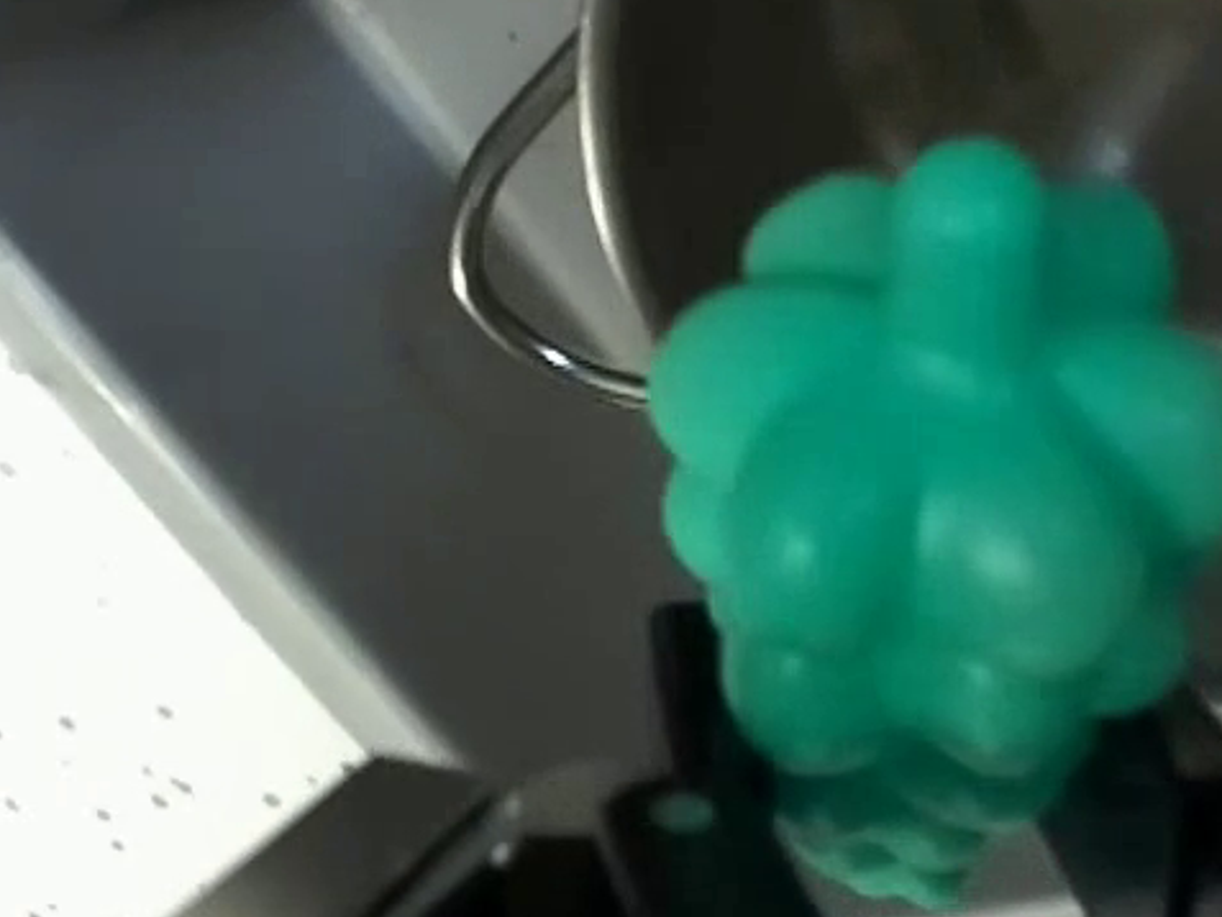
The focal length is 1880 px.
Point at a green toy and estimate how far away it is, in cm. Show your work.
Pixel: (969, 446)
Endpoints: (831, 178), (1080, 755)
Size in pixels = sqrt((1080 - 831)^2 + (755 - 178)^2) = 628 px
Actual size ≈ 4.9 cm
Distance from the camera = focal length * actual size / size in pixels = 1880 * 4.9 / 628 = 14.7 cm
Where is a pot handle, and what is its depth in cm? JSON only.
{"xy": [539, 101], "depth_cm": 26.3}
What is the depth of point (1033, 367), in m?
0.136
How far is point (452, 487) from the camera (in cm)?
27.3
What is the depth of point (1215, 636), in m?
0.211
